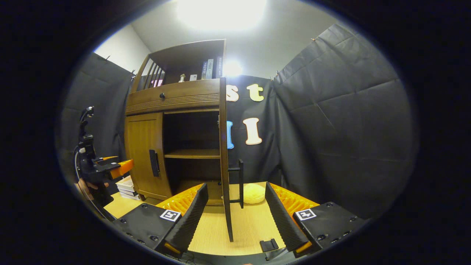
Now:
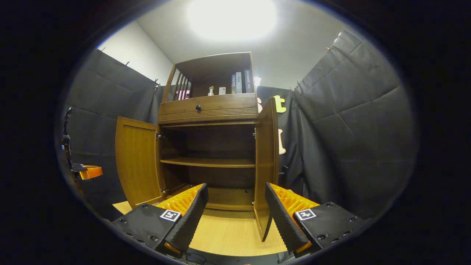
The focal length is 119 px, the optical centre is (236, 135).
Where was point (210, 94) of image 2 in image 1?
[179, 82]
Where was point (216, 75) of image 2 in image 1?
[190, 63]
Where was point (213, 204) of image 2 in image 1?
hidden
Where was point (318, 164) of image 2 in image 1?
[295, 155]
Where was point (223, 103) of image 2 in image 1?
[188, 90]
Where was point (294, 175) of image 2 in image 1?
[271, 166]
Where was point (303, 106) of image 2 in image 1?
[281, 95]
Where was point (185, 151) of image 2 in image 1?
hidden
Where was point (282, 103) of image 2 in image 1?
[259, 92]
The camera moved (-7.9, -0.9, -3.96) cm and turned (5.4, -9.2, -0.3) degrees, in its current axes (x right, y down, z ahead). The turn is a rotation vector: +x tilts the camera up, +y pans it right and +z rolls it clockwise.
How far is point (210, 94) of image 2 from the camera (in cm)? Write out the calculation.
Same point in image 1: (179, 82)
Lens distortion: too large to triangulate
Depth by eye ≈ 83.0 cm
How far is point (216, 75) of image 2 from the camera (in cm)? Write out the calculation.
Same point in image 1: (190, 63)
Lens distortion: too large to triangulate
Depth by eye ≈ 87.8 cm
